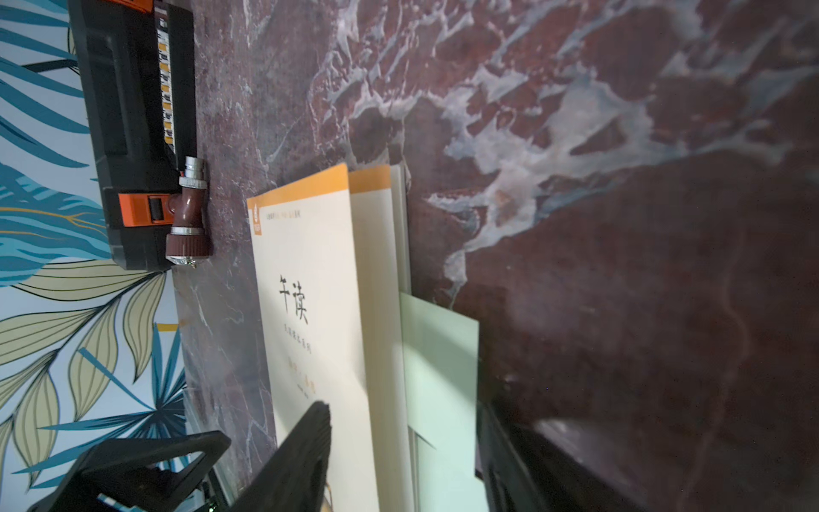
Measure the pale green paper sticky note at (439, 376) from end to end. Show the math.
True size ≈ 5.7 cm
Edges: (439, 306), (439, 455)
Size in pixels = 455 − 306 = 149 px
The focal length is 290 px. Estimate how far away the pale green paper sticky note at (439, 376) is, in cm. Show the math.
Depth = focal length × true size ÷ size in pixels = 290 × 5.7 ÷ 149 = 11.1 cm
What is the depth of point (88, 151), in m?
0.498
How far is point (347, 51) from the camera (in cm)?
12.5
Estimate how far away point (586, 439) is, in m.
0.077
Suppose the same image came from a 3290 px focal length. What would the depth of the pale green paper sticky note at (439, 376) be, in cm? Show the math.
Depth = focal length × true size ÷ size in pixels = 3290 × 5.7 ÷ 149 = 125.9 cm
